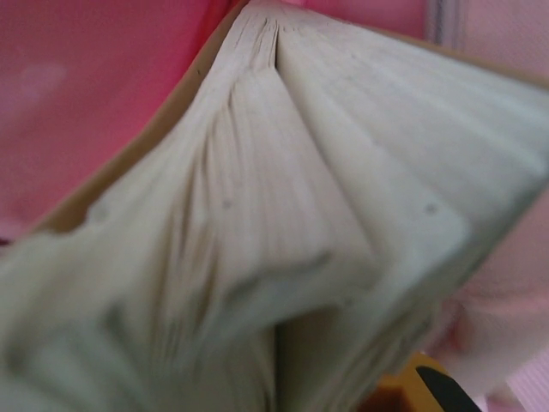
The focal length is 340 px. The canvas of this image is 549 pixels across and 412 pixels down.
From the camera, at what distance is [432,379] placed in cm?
6.0

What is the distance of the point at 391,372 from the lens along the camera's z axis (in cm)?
6.2
